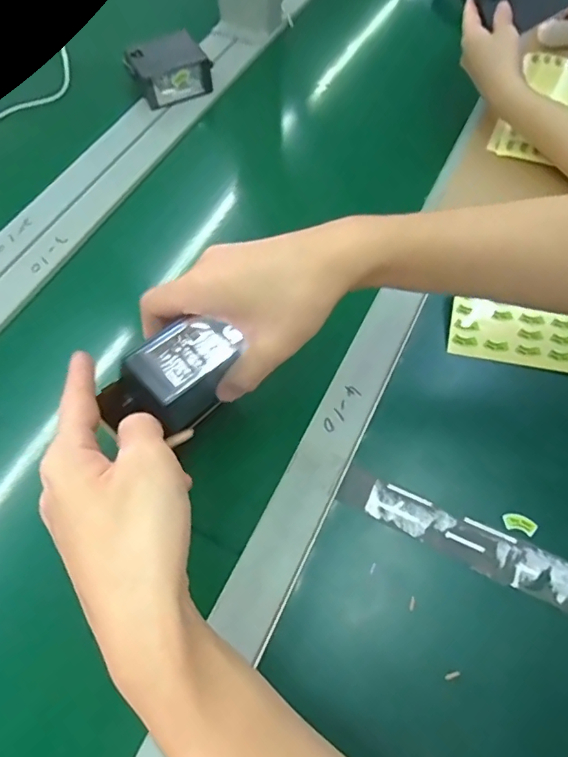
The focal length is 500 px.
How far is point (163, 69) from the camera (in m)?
0.599
